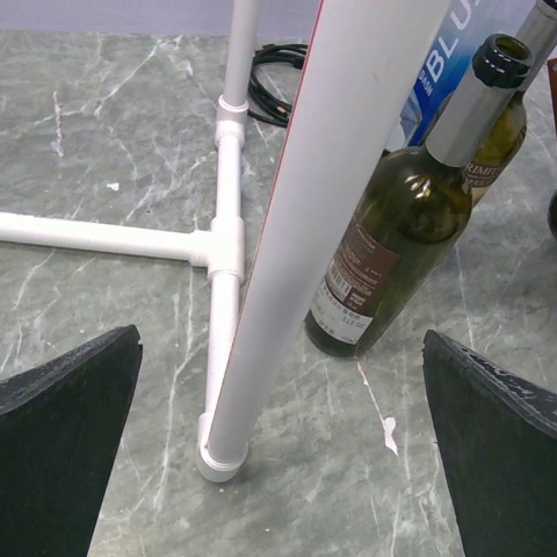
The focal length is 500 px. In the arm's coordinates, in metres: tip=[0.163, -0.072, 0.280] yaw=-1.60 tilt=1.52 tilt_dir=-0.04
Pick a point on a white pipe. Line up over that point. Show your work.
White pipe: pixel (375, 34)
Where the gripper would land: (199, 519)
Offset right in the picture ~ -0.001 m
Offset up in the picture ~ 0.022 m
Picture right, in the arm's axes = (cos(yaw), sin(yaw)) = (cos(-1.60), sin(-1.60)) = (-0.029, -1.000)
Picture up, in the arm's axes = (-sin(yaw), cos(yaw)) = (1.000, -0.029)
Move = offset right * picture right + offset up * picture up = -0.001 * (-0.029, -1.000) + 0.022 * (1.000, -0.029) = (0.022, 0.000) m
New position = tip + move = (0.163, -0.072) + (0.022, 0.000) = (0.185, -0.072) m
Distance to move = sqrt(0.022**2 + 0.000**2) = 0.022 m
Lined up before moving (within 0.02 m)? 0.022 >= 0.02, so no
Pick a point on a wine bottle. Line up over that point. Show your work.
Wine bottle: pixel (409, 221)
Where the gripper would land: (199, 519)
Offset right in the picture ~ 0.099 m
Offset up in the picture ~ 0.151 m
Picture right, in the arm's axes = (cos(yaw), sin(yaw)) = (cos(-1.60), sin(-1.60)) = (-0.029, -1.000)
Picture up, in the arm's axes = (-sin(yaw), cos(yaw)) = (1.000, -0.029)
Move = offset right * picture right + offset up * picture up = 0.099 * (-0.029, -1.000) + 0.151 * (1.000, -0.029) = (0.148, -0.103) m
New position = tip + move = (0.163, -0.072) + (0.148, -0.103) = (0.311, -0.175) m
Distance to move = sqrt(0.148**2 + (-0.103)**2) = 0.180 m
Lined up before moving (within 0.02 m)? 0.180 >= 0.02, so no
